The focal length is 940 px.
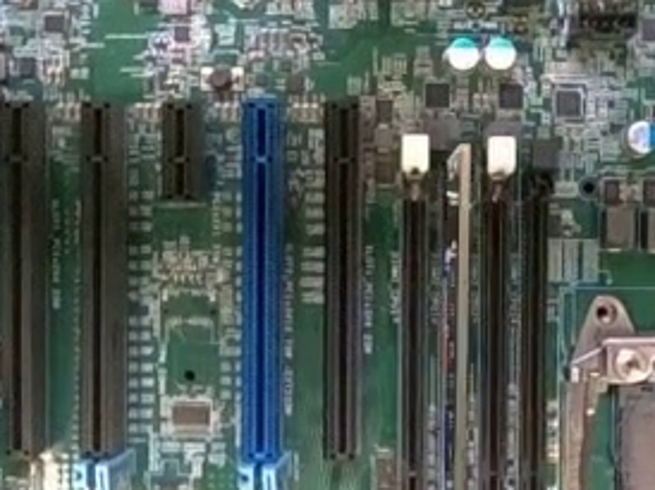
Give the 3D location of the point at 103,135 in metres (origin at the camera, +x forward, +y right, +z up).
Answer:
(0.236, -0.055, 0.027)

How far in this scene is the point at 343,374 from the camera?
239 millimetres

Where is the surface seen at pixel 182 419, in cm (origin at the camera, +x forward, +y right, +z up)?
(24.5, -3.7, -4.5)

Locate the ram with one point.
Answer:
[462, 402]

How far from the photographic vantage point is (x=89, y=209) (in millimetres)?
240

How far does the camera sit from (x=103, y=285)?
9.50 inches

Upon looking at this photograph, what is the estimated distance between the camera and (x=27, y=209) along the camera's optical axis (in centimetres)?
23.9

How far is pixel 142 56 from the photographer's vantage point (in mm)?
247

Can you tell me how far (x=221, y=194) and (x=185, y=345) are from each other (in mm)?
40

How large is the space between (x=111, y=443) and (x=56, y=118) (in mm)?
85

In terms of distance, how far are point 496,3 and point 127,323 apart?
12.6 centimetres

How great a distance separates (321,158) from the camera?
0.800ft

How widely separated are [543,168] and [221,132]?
0.083m

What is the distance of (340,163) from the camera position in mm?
234

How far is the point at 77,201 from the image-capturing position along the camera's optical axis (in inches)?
9.64
